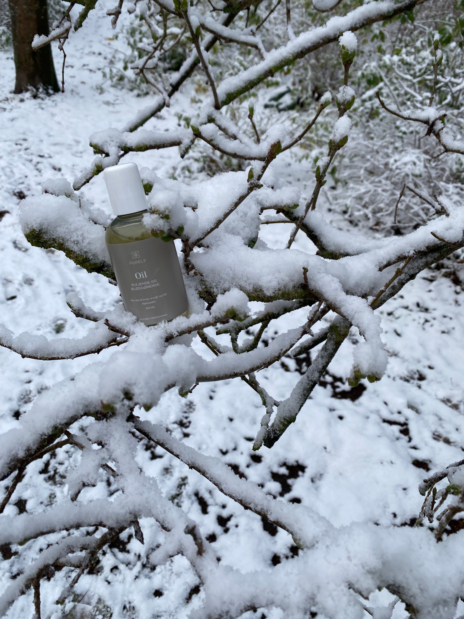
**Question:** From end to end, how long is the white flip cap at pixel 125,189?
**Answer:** 3.9 cm

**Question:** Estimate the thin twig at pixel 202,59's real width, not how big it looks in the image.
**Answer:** 0.4 cm

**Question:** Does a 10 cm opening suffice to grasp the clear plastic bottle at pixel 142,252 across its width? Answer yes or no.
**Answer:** yes

